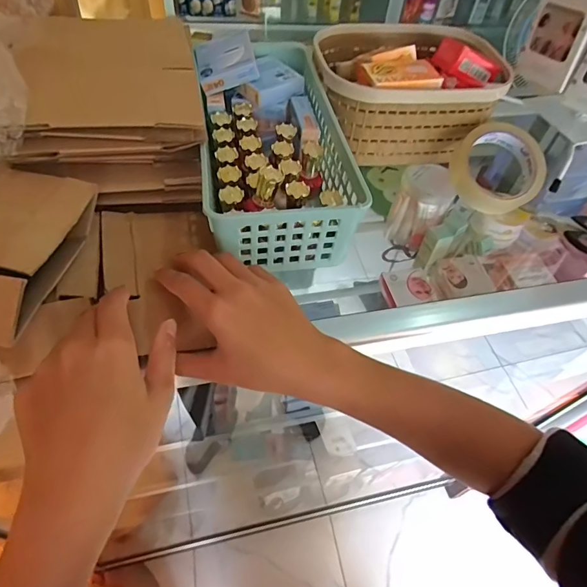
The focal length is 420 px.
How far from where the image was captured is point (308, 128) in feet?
1.44

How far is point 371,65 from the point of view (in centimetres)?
44.7

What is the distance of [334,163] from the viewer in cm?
42.0

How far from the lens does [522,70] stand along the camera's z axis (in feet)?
1.67

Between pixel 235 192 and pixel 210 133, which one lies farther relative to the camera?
pixel 210 133

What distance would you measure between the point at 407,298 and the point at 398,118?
0.938 ft

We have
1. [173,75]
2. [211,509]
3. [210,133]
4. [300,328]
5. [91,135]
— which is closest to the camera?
[300,328]

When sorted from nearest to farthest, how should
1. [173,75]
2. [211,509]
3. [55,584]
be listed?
1. [55,584]
2. [173,75]
3. [211,509]

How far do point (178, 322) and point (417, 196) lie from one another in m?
0.47

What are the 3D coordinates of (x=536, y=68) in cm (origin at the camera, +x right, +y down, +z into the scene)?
(28.0, -26.1, 48.8)

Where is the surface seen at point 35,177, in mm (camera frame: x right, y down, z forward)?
(-207, -92, 330)

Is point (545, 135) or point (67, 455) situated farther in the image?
point (545, 135)

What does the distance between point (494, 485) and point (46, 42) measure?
54.1cm

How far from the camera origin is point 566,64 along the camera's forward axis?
1.458 feet

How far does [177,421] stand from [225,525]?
13.67 inches

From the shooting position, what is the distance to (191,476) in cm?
122.7

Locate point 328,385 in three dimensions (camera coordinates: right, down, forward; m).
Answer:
(0.024, 0.065, 0.297)

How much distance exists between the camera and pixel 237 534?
110.2 centimetres

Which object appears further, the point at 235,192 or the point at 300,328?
the point at 235,192

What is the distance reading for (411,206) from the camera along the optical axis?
0.67 meters

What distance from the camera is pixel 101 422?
222 millimetres

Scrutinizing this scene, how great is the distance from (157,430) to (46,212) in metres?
0.19

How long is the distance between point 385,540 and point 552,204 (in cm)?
95.5
